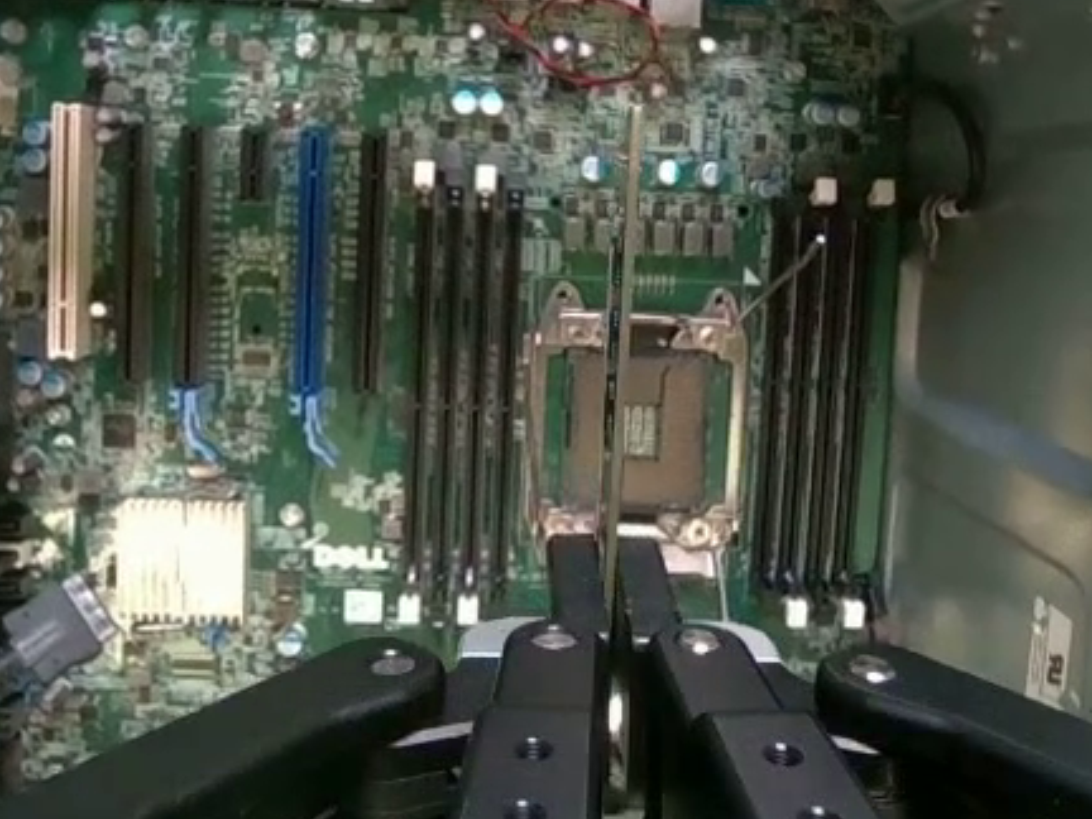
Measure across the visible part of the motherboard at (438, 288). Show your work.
Actual size ≈ 23.0 cm
Edge pixels: (426, 2), (455, 649)
Size in the image = √((455 - 426)² + (649 - 2)²) = 648 px
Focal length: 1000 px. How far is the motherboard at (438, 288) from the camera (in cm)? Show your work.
Distance = focal length · actual size / size in the image = 1000 · 23.0 / 648 = 35.5 cm
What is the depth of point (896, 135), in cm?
35.3
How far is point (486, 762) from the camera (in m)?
0.084
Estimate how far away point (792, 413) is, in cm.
35.8
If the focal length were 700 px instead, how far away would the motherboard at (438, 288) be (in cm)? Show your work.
Distance = focal length · actual size / size in the image = 700 · 23.0 / 648 = 24.8 cm
